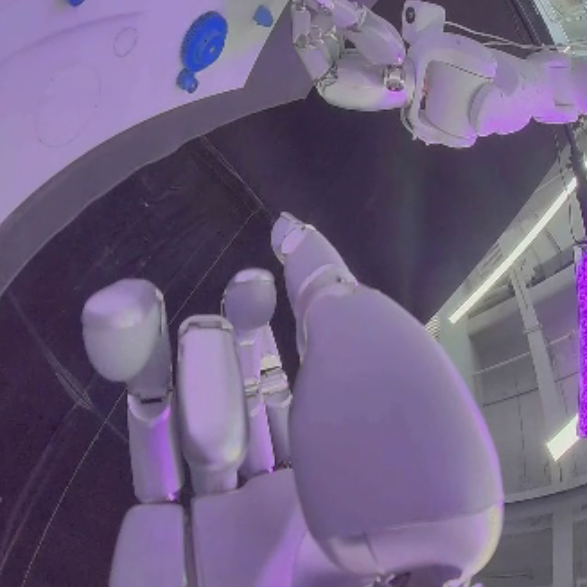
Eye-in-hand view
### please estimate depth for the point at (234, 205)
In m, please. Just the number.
0.94

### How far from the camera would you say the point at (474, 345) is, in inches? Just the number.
90

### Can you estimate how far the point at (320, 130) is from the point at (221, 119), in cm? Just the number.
59

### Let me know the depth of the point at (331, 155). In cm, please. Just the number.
93

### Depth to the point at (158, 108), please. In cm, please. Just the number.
24

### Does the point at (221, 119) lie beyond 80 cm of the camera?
Nope

